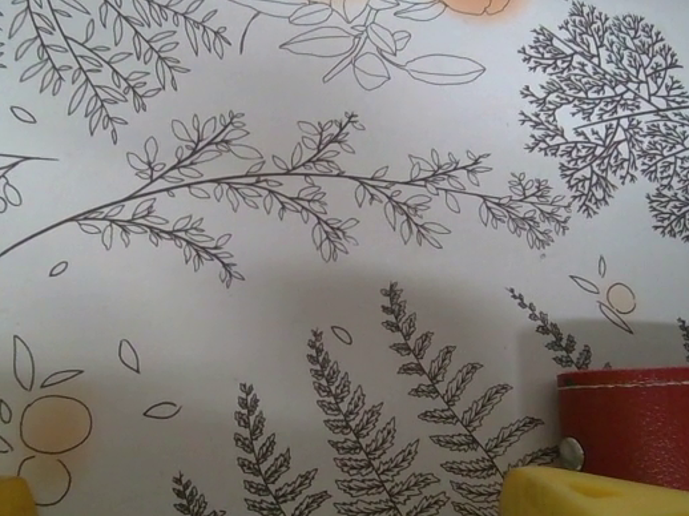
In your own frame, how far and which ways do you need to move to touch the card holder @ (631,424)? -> Right by 0.063 m / up by 0.011 m / forward by 0.005 m
